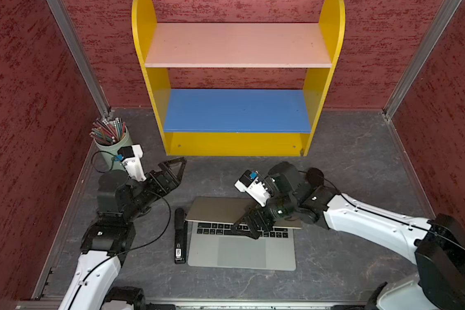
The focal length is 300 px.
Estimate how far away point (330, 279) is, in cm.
82.5
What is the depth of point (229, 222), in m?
0.773
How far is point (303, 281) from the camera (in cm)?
82.1
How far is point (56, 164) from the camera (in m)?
0.944
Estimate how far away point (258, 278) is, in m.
0.825
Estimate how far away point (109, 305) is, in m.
0.630
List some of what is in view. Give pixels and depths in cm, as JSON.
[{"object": "coloured pencils bundle", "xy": [109, 131], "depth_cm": 98.5}]
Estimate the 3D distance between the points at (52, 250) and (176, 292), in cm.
42.9
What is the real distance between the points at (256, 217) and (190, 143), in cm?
48.0
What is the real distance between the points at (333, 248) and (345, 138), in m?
0.439
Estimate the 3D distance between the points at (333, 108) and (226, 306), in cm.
86.6
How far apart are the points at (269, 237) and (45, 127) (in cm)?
74.0
